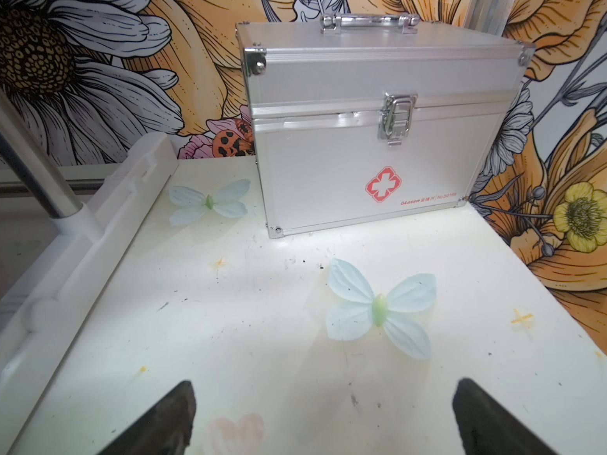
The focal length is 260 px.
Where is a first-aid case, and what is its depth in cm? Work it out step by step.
Location: (362, 129)
Edge pixels: (253, 132), (519, 90)
Apparent span = sqrt((519 - 253)**2 + (132 - 90)**2) = 269 px
Actual span ~ 25.5 cm
Distance from the camera = focal length * actual span / apparent span = 260 * 25.5 / 269 = 24.6 cm
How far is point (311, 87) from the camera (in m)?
0.205
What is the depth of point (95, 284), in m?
0.225
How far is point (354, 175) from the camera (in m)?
0.267
